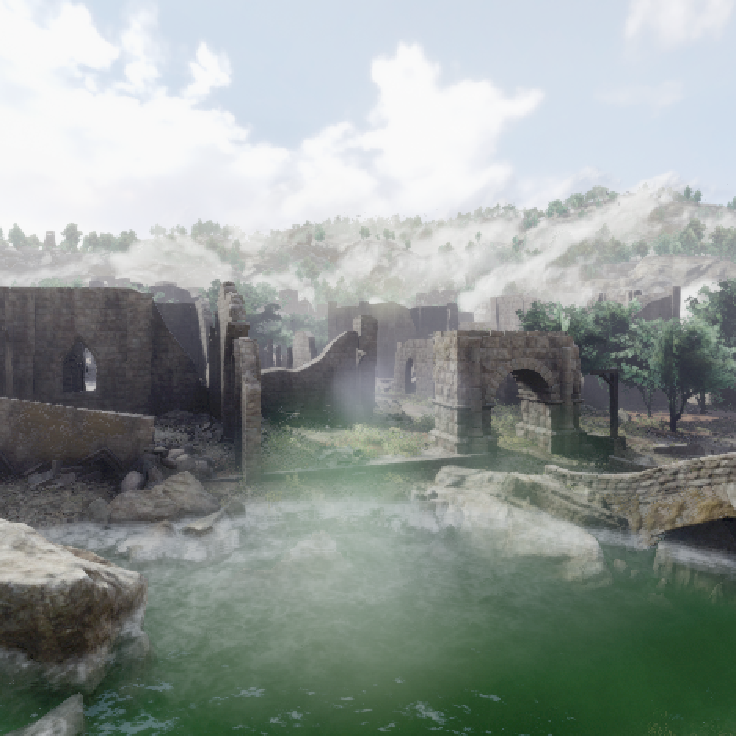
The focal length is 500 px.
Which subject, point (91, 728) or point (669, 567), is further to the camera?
point (669, 567)

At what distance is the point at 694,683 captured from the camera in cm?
1209

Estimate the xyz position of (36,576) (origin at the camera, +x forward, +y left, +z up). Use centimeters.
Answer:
(960, 606, -380)

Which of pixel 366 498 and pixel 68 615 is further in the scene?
pixel 366 498

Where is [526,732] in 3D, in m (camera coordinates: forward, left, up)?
(10.70, -3.26, -7.43)

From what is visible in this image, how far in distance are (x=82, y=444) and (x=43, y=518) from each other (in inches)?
135

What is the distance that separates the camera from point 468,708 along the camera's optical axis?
1137 cm

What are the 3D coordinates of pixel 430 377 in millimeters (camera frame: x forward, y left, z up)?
(48776, -6153, -851)

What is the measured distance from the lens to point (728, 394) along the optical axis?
197ft

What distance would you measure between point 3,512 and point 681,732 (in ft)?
62.1

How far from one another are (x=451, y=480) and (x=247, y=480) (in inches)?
337

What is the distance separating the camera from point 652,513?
1717 cm

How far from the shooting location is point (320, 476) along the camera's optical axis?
851 inches

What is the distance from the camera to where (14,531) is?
11.2 m

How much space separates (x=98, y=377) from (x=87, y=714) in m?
21.6

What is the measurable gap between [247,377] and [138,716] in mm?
11927

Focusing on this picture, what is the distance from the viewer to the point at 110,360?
28.2m

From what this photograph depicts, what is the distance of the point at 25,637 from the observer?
9599mm

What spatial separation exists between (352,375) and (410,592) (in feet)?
64.4

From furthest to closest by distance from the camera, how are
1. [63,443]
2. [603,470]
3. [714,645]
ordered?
[603,470] > [63,443] > [714,645]

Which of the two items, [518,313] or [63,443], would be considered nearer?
[63,443]

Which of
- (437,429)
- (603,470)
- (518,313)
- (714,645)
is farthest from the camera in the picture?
(518,313)

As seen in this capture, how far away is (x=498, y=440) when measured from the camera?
1002 inches
